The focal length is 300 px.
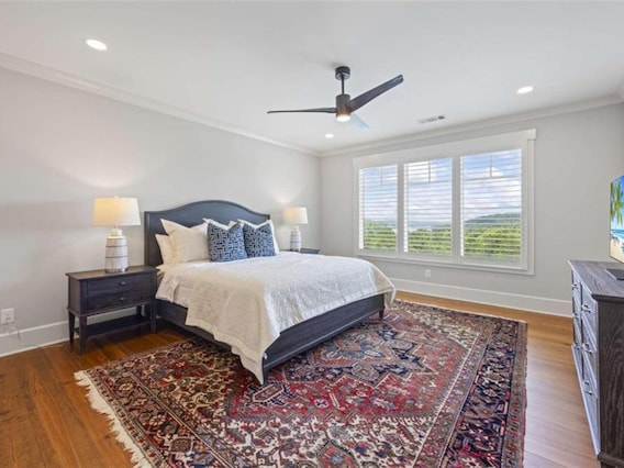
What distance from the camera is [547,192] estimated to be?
395 cm

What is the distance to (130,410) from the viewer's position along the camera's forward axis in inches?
75.1

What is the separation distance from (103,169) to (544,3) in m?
4.13

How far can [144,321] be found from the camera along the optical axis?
3.26m

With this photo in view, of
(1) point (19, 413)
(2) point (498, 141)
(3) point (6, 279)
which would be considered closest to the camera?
(1) point (19, 413)

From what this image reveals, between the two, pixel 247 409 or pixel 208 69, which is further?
pixel 208 69

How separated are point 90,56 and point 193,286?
2231 millimetres

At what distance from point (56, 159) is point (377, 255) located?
15.4ft

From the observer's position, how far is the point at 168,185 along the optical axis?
3.86 meters

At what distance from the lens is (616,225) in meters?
2.32

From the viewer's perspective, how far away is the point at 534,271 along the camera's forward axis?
4055 millimetres

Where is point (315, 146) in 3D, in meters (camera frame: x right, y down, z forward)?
(0.07, -1.68, 5.82)

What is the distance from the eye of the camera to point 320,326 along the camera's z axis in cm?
279

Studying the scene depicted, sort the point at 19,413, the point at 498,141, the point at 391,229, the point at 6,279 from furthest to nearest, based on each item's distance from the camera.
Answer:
the point at 391,229
the point at 498,141
the point at 6,279
the point at 19,413

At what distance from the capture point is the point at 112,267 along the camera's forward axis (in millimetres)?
3000

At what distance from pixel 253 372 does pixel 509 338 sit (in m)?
2.57

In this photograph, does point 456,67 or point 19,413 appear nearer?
point 19,413

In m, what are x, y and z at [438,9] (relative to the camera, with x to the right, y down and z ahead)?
(0.87, -1.54, 2.08)

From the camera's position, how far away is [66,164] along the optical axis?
119 inches

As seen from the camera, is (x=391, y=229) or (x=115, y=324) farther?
(x=391, y=229)

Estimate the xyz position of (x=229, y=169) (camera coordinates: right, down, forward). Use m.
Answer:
(-1.27, -0.98, 4.58)

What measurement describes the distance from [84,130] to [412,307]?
4434mm

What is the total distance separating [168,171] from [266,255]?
1655 millimetres
